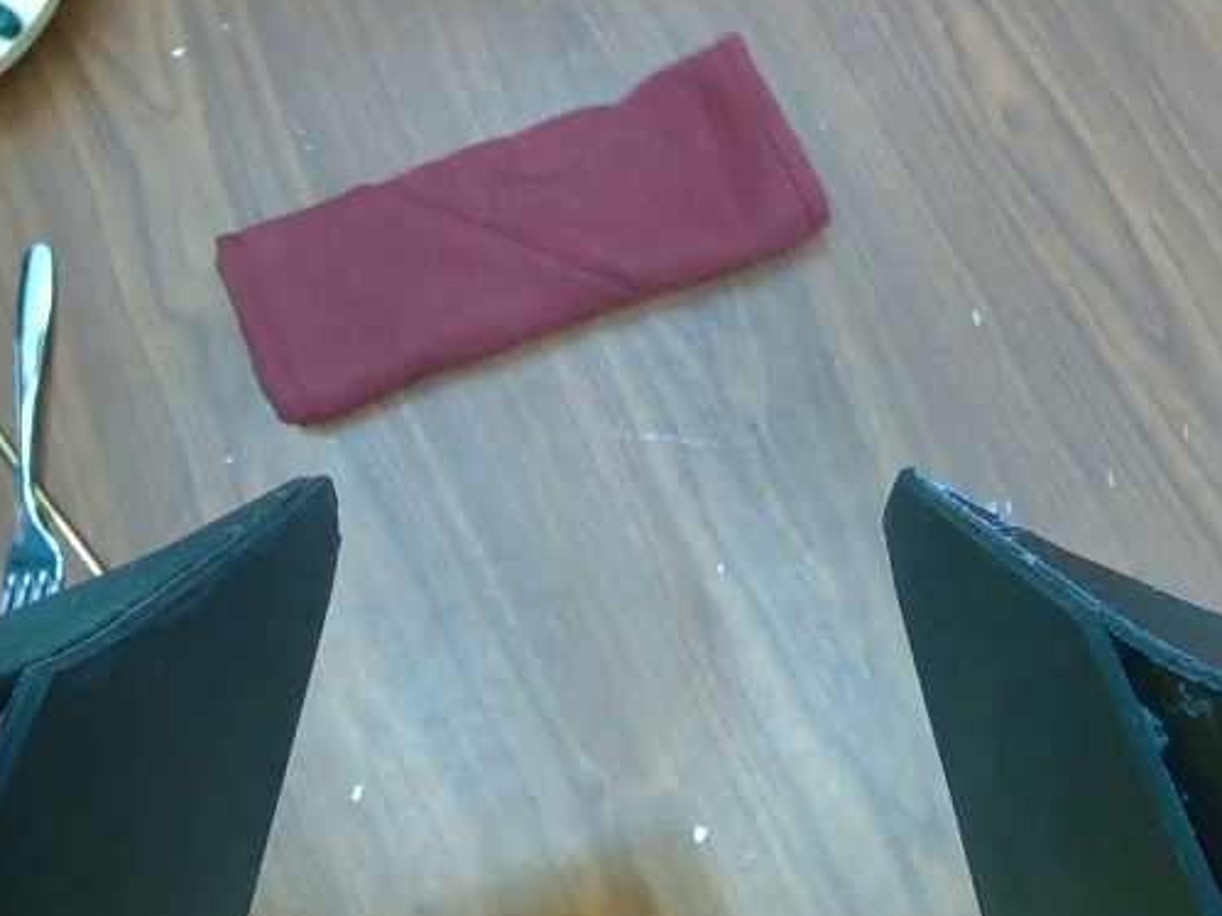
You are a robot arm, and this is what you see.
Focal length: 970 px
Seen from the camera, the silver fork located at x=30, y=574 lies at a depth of 41 cm.
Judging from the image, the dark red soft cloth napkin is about 25 cm long.
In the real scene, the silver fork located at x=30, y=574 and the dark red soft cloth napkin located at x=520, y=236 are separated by 26 cm, point to point.
